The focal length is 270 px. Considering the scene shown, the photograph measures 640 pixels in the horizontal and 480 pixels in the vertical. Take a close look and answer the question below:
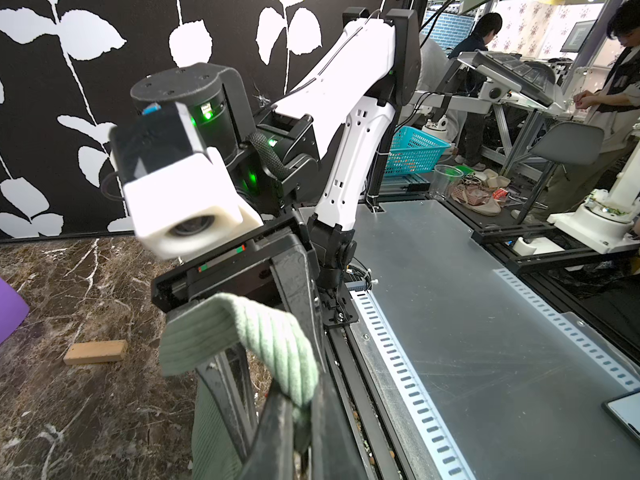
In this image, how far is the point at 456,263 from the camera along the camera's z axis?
0.68m

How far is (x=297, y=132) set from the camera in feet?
0.80

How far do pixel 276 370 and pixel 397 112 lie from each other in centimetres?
40.5

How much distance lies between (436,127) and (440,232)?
69.0 cm

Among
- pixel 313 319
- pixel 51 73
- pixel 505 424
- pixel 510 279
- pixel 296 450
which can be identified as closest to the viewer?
pixel 296 450

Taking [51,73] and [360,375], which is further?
[51,73]

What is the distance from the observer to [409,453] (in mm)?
360

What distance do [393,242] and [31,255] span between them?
815 mm

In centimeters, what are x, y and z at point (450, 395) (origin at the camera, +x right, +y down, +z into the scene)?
(19.5, 21.9, 42.6)

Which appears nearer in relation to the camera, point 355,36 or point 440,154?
point 355,36

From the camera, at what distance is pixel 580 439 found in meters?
0.41

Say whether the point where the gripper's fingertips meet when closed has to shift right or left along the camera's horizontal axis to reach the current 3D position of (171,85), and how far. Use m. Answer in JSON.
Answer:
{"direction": "left", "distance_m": 0.084}

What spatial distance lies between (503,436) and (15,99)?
99.4 cm

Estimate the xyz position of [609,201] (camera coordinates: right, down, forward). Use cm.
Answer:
(75.1, -9.5, 75.0)

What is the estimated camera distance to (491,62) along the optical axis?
1.601ft

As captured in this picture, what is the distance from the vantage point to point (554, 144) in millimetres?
2051

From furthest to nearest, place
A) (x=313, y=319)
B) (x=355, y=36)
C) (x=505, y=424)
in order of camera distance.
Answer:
(x=505, y=424) > (x=355, y=36) > (x=313, y=319)

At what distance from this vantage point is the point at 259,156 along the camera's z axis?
21.2 cm

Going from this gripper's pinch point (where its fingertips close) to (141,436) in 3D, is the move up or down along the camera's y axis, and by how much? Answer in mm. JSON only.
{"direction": "down", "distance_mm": 181}

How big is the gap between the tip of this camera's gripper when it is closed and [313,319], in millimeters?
41

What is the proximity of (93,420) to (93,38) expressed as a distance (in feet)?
1.98

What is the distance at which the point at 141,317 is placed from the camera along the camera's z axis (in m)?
0.45

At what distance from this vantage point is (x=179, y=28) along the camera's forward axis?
1.654 ft

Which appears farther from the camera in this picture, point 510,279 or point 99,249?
point 510,279

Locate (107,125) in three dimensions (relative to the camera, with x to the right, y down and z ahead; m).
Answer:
(-0.467, -0.235, 0.554)

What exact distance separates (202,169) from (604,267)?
3.366 ft

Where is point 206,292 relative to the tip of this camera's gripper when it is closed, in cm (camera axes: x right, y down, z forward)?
(-5.5, -2.2, 4.4)
